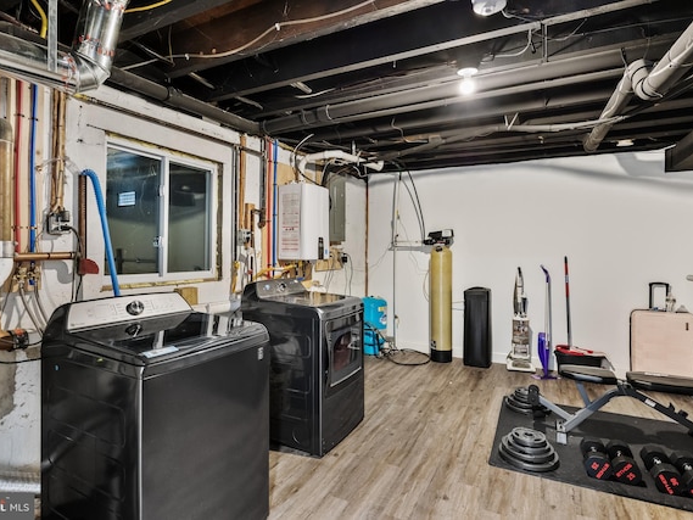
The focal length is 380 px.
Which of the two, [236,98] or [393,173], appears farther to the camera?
[393,173]

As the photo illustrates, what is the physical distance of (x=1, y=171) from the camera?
1806mm

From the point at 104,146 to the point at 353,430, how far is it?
2704 mm

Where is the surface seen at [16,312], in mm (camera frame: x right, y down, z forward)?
(-1741, 276, 1980)

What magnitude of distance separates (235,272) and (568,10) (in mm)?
2922

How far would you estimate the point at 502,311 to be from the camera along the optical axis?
4944 mm

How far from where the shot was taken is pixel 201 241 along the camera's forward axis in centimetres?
333

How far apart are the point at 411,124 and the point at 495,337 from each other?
300cm

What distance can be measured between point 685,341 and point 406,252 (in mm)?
3149

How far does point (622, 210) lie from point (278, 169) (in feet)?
12.6

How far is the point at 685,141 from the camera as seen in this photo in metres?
3.68

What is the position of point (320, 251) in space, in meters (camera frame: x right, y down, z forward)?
(-0.28, -0.09, 4.09)

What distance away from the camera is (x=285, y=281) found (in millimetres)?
3262

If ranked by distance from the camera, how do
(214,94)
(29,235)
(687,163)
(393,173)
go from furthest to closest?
1. (393,173)
2. (687,163)
3. (214,94)
4. (29,235)

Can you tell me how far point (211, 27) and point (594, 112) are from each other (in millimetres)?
3117

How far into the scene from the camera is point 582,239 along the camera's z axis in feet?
14.8

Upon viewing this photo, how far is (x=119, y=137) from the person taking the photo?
2.53 m

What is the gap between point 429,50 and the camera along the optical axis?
7.30 ft

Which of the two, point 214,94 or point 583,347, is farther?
point 583,347

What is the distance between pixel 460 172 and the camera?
5126 mm

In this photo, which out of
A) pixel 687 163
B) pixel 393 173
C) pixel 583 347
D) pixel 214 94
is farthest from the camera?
pixel 393 173

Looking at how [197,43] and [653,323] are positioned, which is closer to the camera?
[197,43]

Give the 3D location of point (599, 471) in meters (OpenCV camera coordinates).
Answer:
(1.58, 1.32, 2.41)
